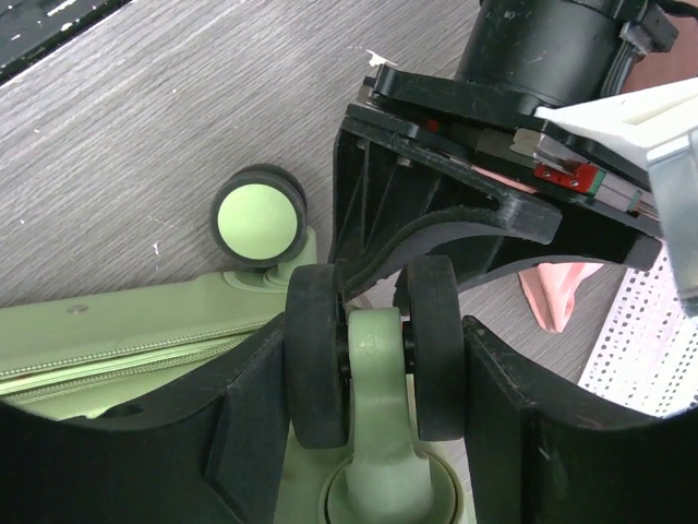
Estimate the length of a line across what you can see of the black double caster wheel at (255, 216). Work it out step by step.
Real span ≈ 5.4 cm
Opposite edges: (211, 216), (307, 216)
Span in pixels = 307 - 211 = 96 px
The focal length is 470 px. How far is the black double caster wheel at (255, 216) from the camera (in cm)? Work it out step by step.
Distance = focal length * real span / span in pixels = 470 * 5.4 / 96 = 26.4 cm
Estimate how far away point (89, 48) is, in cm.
25.4
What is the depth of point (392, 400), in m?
0.132
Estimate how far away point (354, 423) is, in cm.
13.5
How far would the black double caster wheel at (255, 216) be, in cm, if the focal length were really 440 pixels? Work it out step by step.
Distance = focal length * real span / span in pixels = 440 * 5.4 / 96 = 24.8 cm
